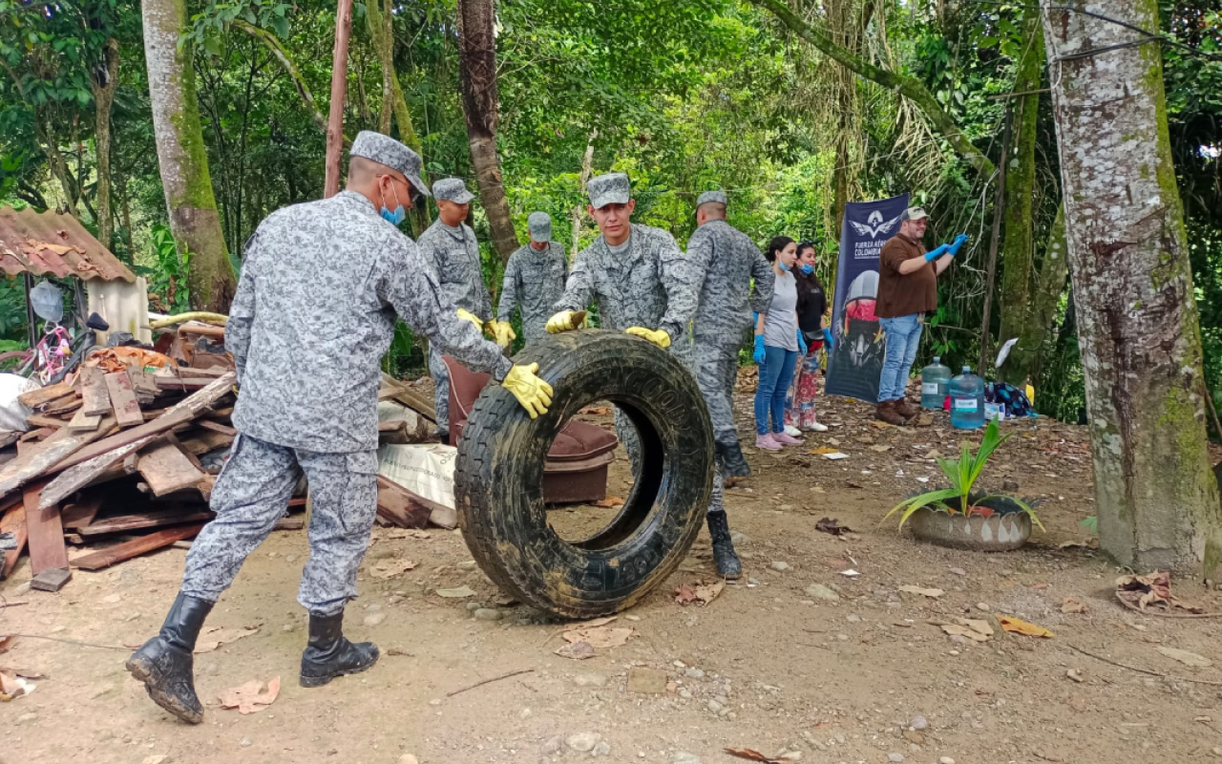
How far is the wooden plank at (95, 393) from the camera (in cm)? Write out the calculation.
Edge pixels: (93, 365), (97, 415)
True size ≈ 31.3 cm
Apparent size = √((97 - 93)² + (415 - 365)²) = 50 px
Focal length ≈ 850 px
Depth = focal length · true size / apparent size = 850 · 31.3 / 50 = 532.1 cm
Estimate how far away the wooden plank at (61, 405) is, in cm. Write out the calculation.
Edge pixels: (43, 414), (81, 397)
True size ≈ 26.8 cm
Apparent size = √((81 - 43)² + (414 - 397)²) = 42 px
Depth = focal length · true size / apparent size = 850 · 26.8 / 42 = 542.4 cm
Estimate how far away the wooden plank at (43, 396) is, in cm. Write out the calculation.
Edge pixels: (20, 402), (72, 386)
True size ≈ 36.1 cm
Apparent size = √((72 - 20)² + (402 - 386)²) = 54 px
Depth = focal length · true size / apparent size = 850 · 36.1 / 54 = 568.2 cm
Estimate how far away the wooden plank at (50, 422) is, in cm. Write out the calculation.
Edge pixels: (27, 419), (68, 423)
True size ≈ 26.1 cm
Apparent size = √((68 - 27)² + (423 - 419)²) = 41 px
Depth = focal length · true size / apparent size = 850 · 26.1 / 41 = 541.1 cm
